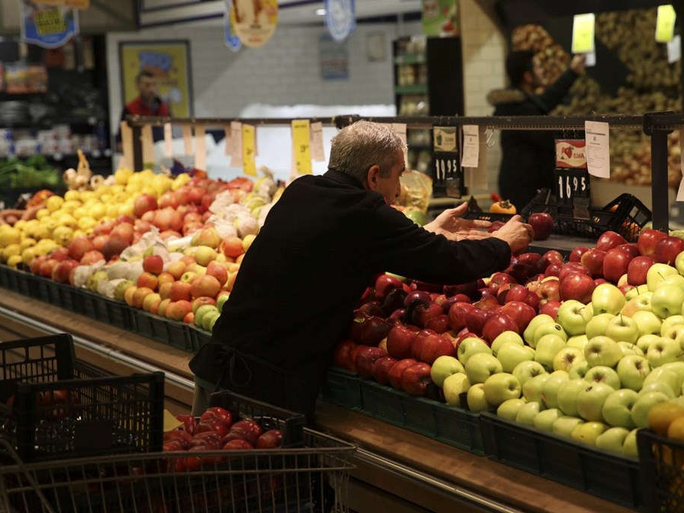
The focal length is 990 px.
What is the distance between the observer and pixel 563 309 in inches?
113

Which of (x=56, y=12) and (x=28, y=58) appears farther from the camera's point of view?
(x=28, y=58)

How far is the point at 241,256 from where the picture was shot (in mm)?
4608

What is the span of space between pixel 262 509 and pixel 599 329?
1.04 metres

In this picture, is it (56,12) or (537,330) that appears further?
(56,12)

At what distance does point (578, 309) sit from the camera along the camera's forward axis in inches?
113

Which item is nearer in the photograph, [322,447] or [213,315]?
[322,447]

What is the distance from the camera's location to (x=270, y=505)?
2.50m

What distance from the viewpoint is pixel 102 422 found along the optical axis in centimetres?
240

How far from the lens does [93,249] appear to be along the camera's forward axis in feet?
18.2

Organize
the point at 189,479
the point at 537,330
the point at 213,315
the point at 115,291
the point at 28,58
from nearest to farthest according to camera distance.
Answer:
the point at 189,479 < the point at 537,330 < the point at 213,315 < the point at 115,291 < the point at 28,58

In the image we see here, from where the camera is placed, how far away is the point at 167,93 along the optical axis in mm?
14255

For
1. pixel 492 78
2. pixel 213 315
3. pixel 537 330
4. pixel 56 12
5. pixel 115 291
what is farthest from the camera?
pixel 56 12

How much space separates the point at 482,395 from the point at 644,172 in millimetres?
5710

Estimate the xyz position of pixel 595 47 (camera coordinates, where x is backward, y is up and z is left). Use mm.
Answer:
(-8653, 1823, -2208)

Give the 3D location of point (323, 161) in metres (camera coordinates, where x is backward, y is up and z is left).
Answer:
(-4.79, 0.46, 0.09)

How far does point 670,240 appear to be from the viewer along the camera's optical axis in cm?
302

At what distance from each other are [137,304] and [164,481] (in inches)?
92.6

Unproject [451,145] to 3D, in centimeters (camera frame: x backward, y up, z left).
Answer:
(-402, 45, -44)

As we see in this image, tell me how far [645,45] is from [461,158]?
488 cm

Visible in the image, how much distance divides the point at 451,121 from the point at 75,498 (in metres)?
2.22

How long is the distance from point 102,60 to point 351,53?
12.2 feet

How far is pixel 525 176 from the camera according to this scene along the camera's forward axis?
23.7 ft
